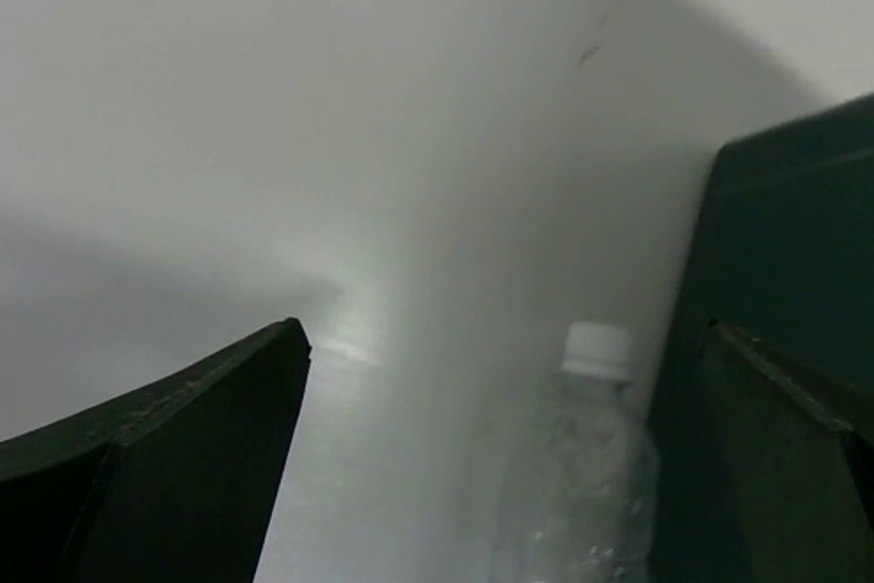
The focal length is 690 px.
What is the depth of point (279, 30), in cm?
25.8
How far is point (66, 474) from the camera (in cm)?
7.2
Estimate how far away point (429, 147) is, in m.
0.287
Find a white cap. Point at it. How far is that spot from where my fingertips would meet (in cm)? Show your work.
Where the fingertips would meet: at (501, 336), depth ≈ 14.9 cm
White cap: at (599, 350), depth ≈ 28.0 cm
Ahead = object depth − fingertip depth = 28.0 − 14.9 = 13.1 cm
Right of the fingertips ≈ 3.4 cm
Down from the fingertips ≈ 2.2 cm
Total distance = √(ahead² + right² + down²) = √(13.1² + 3.4² + 2.2²) = 13.7 cm
